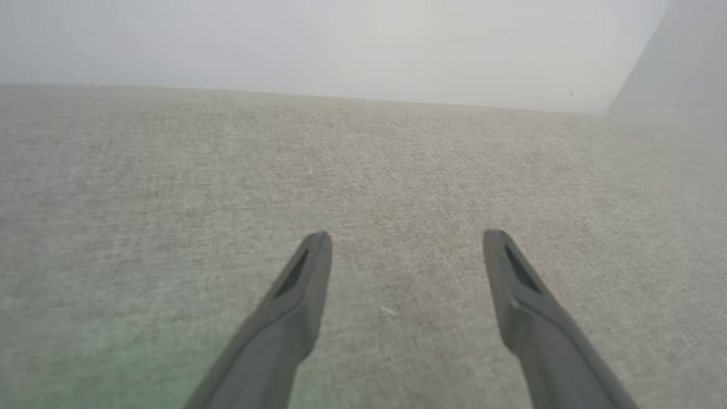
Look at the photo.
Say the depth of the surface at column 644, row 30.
19.9 in.

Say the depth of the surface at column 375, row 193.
6.7 in.

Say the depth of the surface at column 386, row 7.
15.3 in.

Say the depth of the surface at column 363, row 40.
16.0 in.

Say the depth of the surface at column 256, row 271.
5.3 in.

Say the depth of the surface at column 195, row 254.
5.4 in.

